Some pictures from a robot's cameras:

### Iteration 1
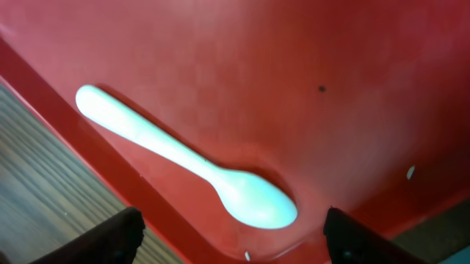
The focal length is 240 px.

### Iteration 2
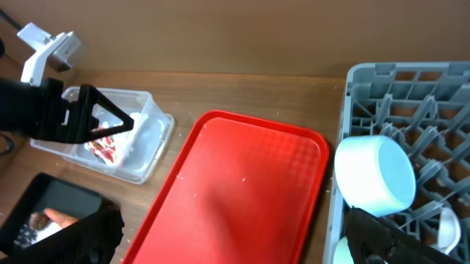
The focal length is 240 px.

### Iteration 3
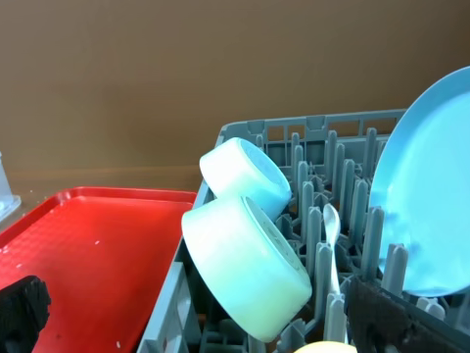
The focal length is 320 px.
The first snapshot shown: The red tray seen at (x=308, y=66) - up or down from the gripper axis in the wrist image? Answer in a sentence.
The gripper should go up.
